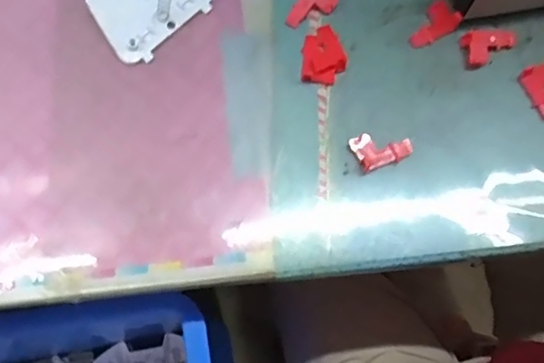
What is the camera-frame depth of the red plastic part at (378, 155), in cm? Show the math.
Edge pixels: (354, 157), (409, 139)
Real size across the view ≈ 3.8 cm
Size in pixels = sqrt((409 - 354)^2 + (157 - 139)^2) = 58 px
Focal length ≈ 550 px
Depth = focal length * real size / size in pixels = 550 * 3.8 / 58 = 36.0 cm
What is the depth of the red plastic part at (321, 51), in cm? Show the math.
Edge pixels: (325, 24), (325, 86)
Real size across the view ≈ 4.3 cm
Size in pixels = 86 - 24 = 62 px
Depth = focal length * real size / size in pixels = 550 * 4.3 / 62 = 38.1 cm
